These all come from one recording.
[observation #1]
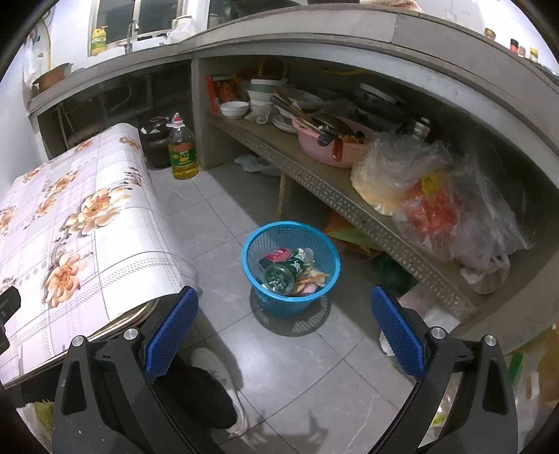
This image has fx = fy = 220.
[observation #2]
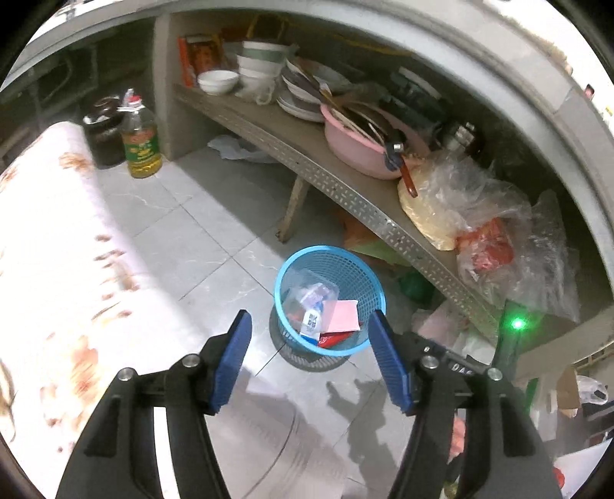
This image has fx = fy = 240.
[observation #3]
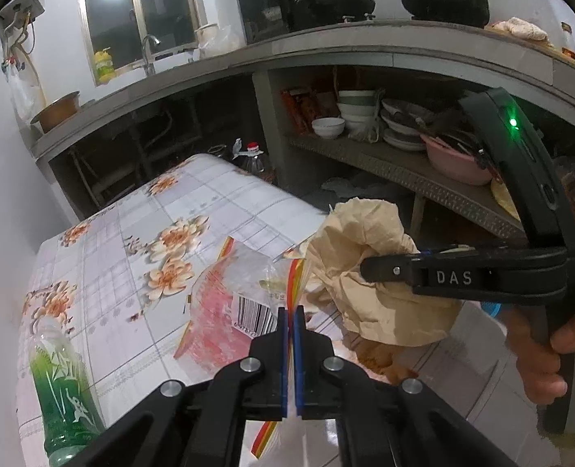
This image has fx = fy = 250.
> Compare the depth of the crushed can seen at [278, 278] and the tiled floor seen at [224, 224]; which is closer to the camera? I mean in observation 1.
the crushed can
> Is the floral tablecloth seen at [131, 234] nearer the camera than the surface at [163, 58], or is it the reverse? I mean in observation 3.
the floral tablecloth seen at [131, 234]
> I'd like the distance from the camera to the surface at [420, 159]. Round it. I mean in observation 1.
38 cm
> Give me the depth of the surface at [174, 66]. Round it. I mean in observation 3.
118 cm
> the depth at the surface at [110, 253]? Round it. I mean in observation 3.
37 cm
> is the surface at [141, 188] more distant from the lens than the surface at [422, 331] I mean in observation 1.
yes
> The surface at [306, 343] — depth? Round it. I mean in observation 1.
59 cm
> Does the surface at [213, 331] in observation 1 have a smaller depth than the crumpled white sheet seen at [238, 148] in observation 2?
yes
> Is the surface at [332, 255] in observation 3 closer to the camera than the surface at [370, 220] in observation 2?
yes
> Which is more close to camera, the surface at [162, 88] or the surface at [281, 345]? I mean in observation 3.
the surface at [281, 345]
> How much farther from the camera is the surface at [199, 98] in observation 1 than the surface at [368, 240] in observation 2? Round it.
16 cm
